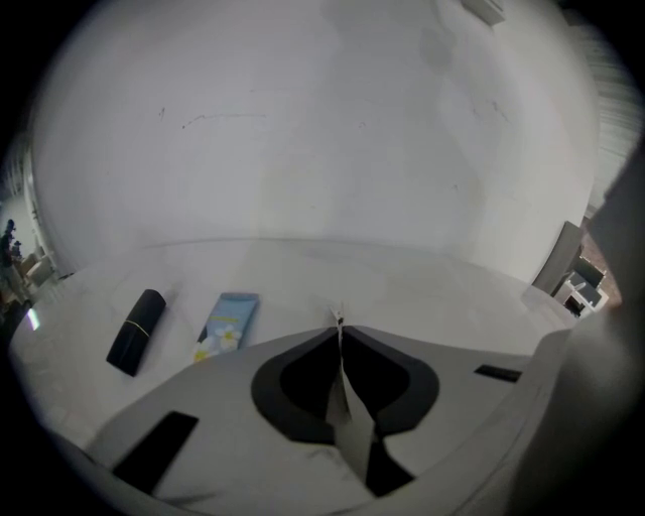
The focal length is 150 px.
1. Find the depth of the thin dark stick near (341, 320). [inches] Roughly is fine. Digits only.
5
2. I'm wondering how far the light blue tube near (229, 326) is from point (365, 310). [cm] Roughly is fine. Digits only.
11
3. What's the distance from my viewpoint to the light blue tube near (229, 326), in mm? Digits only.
90
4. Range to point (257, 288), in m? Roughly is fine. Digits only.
0.13
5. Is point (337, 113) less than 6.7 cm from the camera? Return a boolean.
false
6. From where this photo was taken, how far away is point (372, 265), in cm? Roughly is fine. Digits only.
19
